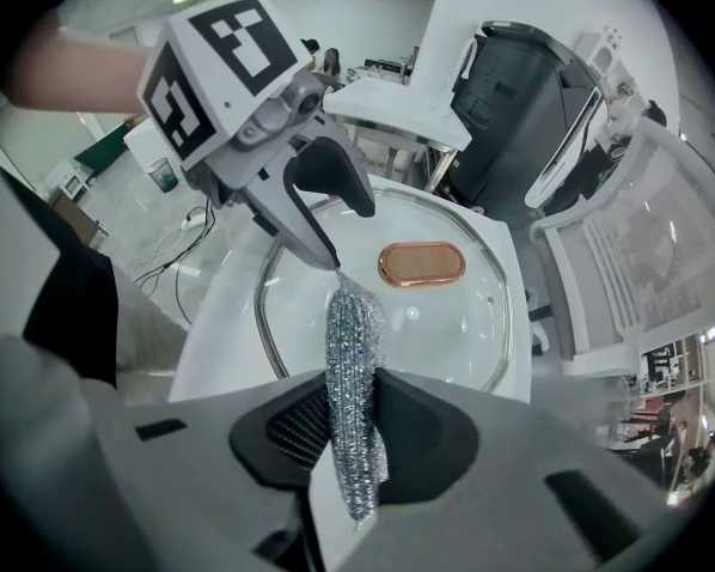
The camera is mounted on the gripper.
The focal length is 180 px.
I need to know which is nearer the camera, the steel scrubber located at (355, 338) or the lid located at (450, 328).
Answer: The closer one is the steel scrubber.
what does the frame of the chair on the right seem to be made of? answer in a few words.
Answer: white plastic
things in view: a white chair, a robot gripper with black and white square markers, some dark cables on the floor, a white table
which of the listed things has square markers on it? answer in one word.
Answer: gripper
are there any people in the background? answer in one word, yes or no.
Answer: yes
